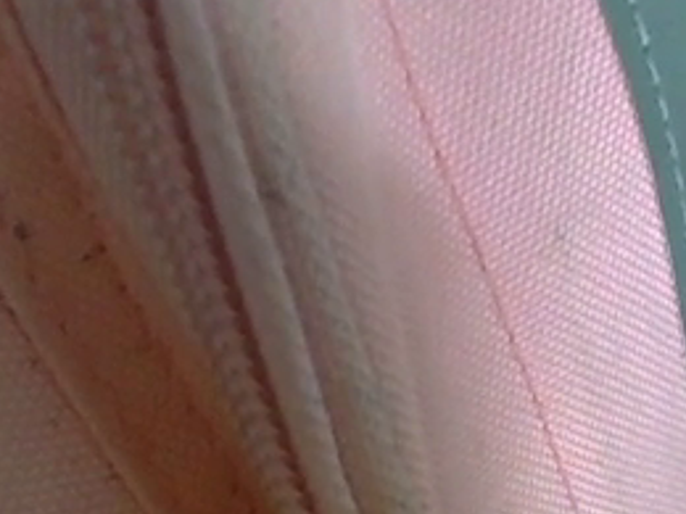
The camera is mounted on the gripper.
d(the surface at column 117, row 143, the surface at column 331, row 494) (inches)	1.1
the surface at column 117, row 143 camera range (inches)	2.5
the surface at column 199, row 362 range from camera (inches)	2.8
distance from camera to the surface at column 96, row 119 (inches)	2.5
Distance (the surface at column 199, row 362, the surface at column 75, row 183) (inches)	0.6
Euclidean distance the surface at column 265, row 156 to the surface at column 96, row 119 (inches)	0.4
